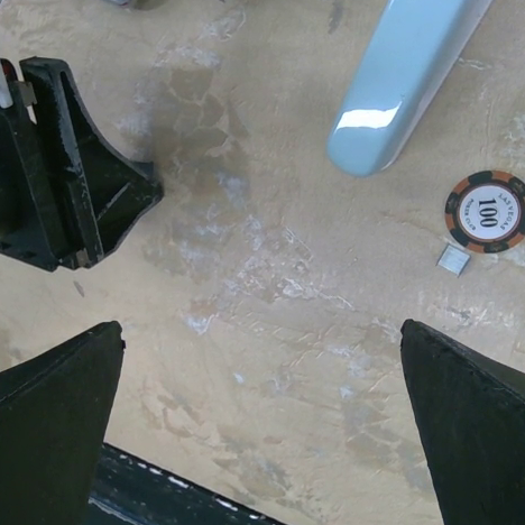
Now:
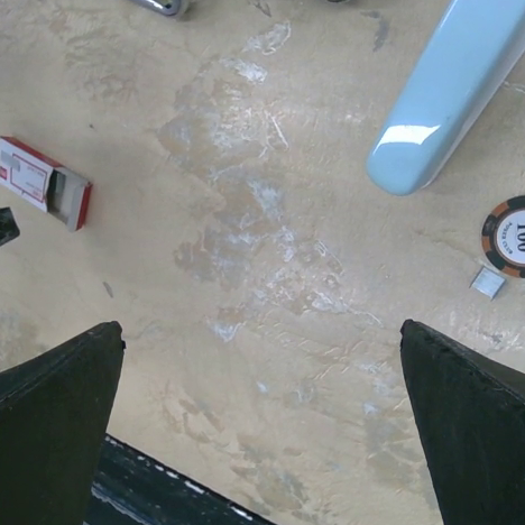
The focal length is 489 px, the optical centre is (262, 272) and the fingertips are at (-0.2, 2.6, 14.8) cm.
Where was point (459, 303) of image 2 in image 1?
[427, 282]
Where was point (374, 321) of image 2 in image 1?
[345, 305]
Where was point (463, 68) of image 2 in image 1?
[415, 47]
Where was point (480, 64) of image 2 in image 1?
[431, 42]
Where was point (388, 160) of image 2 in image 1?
[348, 144]
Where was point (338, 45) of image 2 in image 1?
[293, 28]
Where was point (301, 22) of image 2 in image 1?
[255, 7]
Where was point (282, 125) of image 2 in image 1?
[242, 112]
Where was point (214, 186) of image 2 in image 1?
[179, 178]
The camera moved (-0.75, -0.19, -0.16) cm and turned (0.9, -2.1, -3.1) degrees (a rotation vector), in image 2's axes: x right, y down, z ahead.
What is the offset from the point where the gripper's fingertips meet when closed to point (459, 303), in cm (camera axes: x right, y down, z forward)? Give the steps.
In image 1: (427, 282)
Lens distortion: small
Without the rotation = (427, 282) rotated by (-0.9, 2.1, 3.1) degrees = (446, 299)
Disparity in x = 446 - 459 = -13 px
Pixels from centre = 446 - 262 = 184 px
Depth = (focal length × move right - pixels from centre × move ahead) / disparity = (489 × (-0.75) - 184 × (-0.16)) / (-13) = (-366.75 - (-29.44)) / (-13) = -337.31 / (-13) = 25.9 cm
Right of the camera = (x - centre x) × depth / focal length = (459 - 262) × 25.9 / 489 = 10.4 cm
Down from the camera = (y - centre y) × depth / focal length = (303 - 272) × 25.9 / 489 = 1.6 cm
Offset = (right, down, depth) - fingertips = (10.4, 1.6, 25.9) - (-0.2, 2.6, 14.8) = (10.6, -1.0, 11.1) cm
Between the fingers? no
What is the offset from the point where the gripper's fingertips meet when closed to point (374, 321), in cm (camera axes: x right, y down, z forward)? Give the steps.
In image 1: (345, 305)
Lens distortion: small
Without the rotation = (345, 305) rotated by (-0.9, 2.1, 3.1) degrees = (362, 318)
Disparity in x = 362 - 374 = -12 px
Pixels from centre = 362 - 262 = 100 px
Depth = (focal length × move right - pixels from centre × move ahead) / disparity = (489 × (-0.75) - 100 × (-0.16)) / (-12) = (-366.75 - (-16)) / (-12) = -350.75 / (-12) = 29.2 cm
Right of the camera = (x - centre x) × depth / focal length = (374 - 262) × 29.2 / 489 = 6.7 cm
Down from the camera = (y - centre y) × depth / focal length = (321 - 272) × 29.2 / 489 = 2.9 cm
Offset = (right, down, depth) - fingertips = (6.7, 2.9, 29.2) - (-0.2, 2.6, 14.8) = (6.9, 0.3, 14.4) cm
Between the fingers? no
